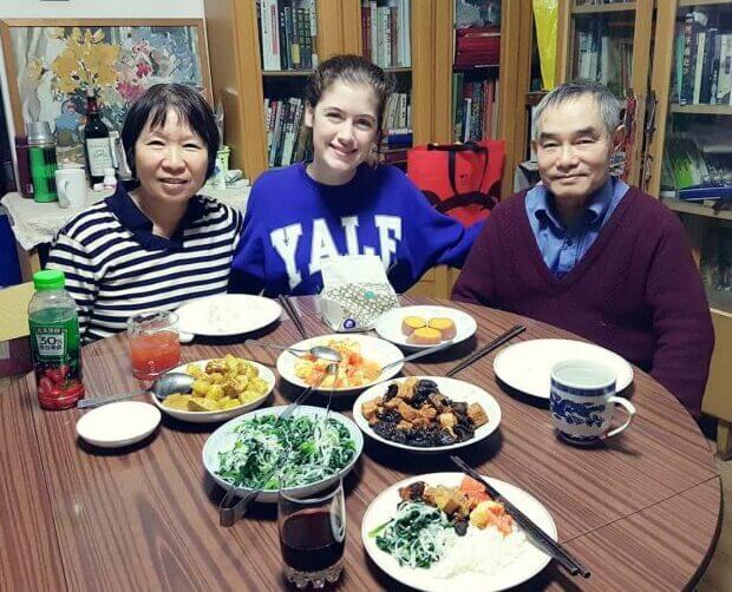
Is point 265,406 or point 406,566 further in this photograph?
point 265,406

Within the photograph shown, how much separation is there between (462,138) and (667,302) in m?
2.05

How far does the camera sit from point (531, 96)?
132 inches

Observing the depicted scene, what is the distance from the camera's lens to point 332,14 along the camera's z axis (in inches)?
115

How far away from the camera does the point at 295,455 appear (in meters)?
0.95

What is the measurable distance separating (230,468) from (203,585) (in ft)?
0.63

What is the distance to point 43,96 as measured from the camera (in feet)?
8.92

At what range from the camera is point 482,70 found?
334 cm

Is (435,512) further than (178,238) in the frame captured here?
No

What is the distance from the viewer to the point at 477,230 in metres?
2.04

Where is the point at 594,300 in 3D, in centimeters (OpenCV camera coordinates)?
(56, 1, 164)

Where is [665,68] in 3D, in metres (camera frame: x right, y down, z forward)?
(1.11, -0.85, 2.51)

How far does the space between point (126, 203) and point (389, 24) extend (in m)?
1.91

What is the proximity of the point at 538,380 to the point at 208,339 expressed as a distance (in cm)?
70

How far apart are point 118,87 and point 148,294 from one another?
1.54 m

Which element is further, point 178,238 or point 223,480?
point 178,238

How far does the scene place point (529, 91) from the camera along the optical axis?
3373 millimetres

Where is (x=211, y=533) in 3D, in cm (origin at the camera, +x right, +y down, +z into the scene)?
(-19, 30, 84)

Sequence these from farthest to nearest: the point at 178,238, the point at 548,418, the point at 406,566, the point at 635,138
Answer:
the point at 635,138
the point at 178,238
the point at 548,418
the point at 406,566

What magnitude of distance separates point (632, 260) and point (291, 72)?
1.88 metres

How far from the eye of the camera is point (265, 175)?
6.45 feet

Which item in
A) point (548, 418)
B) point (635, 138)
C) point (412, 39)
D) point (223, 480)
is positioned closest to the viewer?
point (223, 480)

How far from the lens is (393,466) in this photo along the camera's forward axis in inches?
38.9
